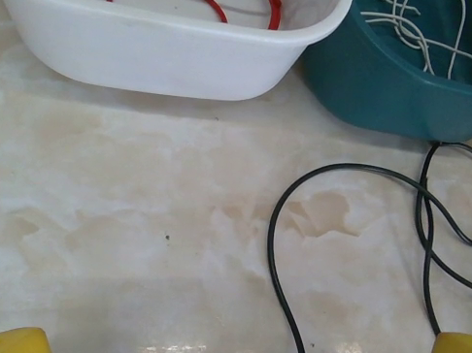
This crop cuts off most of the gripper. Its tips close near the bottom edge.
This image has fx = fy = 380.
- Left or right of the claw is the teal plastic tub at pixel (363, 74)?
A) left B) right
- B
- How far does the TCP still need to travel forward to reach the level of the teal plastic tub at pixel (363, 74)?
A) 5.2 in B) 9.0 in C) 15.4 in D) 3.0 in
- A
